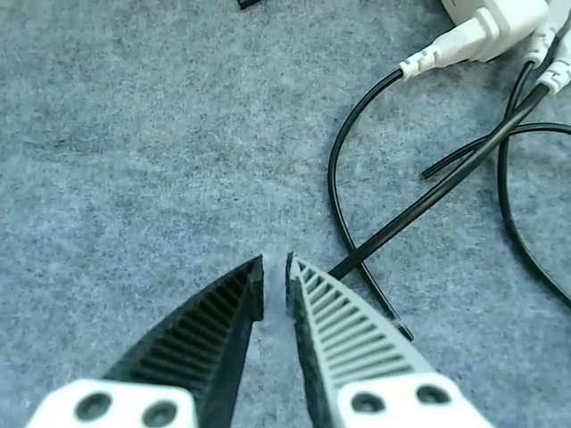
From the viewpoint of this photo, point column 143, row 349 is 8.8 cm away.
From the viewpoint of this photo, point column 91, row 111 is 17.9 cm away.
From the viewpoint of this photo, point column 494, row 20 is 15.7 cm away.
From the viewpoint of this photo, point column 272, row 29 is 18.6 cm away.
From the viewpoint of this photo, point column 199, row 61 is 18.4 cm away.
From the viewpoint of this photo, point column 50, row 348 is 15.9 cm away.
